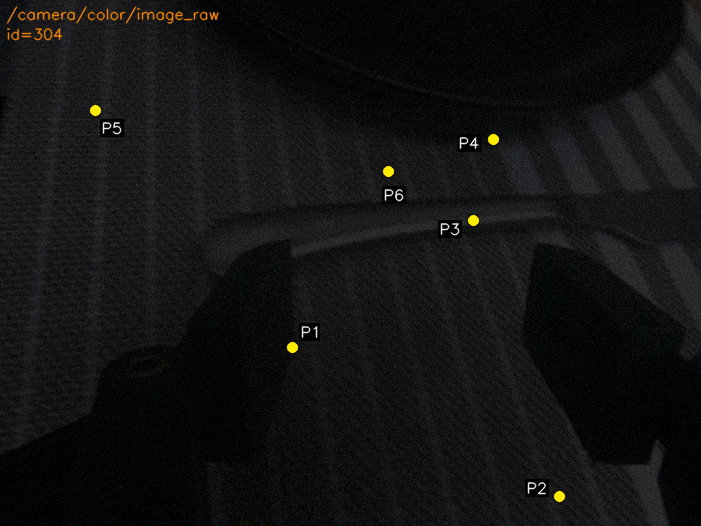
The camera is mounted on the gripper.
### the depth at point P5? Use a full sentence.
The estimated depth of point P5 from the camera is 14 centimeters.

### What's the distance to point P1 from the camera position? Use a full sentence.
The depth of point P1 is 12 centimeters.

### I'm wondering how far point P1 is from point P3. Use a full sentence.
Point P3 and point P1 are 7 centimeters apart.

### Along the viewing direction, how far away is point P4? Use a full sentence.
Relative to the camera, point P4 sits at a depth of 17 centimeters.

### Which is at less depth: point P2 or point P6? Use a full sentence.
Depth-wise, of point P2 and point P6, the nearer is point P2.

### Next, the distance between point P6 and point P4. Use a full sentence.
The 3D distance between point P6 and point P4 comes to 5 centimeters.

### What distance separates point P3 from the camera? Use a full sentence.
Seen from the camera, point P3 lies at a depth of 15 centimeters.

